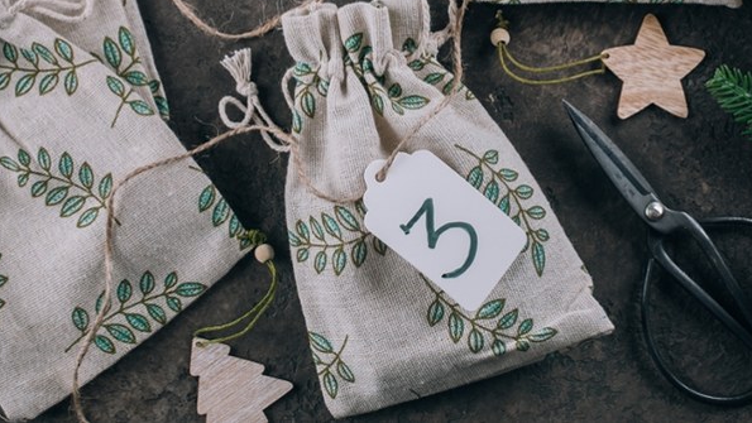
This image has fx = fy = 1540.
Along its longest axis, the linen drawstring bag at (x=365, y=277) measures 14 centimeters.
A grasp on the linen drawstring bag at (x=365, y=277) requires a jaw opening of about 9 centimeters.
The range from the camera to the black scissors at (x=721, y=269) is 55 centimeters.
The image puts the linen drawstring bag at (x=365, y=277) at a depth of 55 centimeters.
